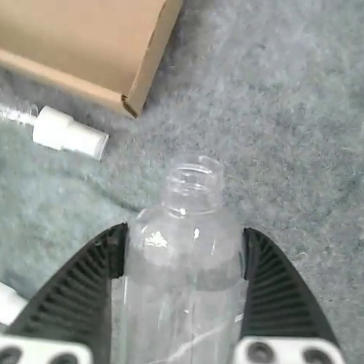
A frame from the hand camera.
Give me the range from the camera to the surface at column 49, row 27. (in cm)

The surface at column 49, row 27 sits about 22.0 centimeters away.

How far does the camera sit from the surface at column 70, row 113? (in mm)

The camera is 220 millimeters from the surface at column 70, row 113.

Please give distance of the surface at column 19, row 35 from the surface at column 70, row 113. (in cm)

Roughly 6.1 centimeters in a straight line.

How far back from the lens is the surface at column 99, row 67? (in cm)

Close to 22.0 centimeters.

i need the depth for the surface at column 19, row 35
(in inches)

Around 8.8 inches.

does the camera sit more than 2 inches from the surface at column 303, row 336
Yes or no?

Yes.

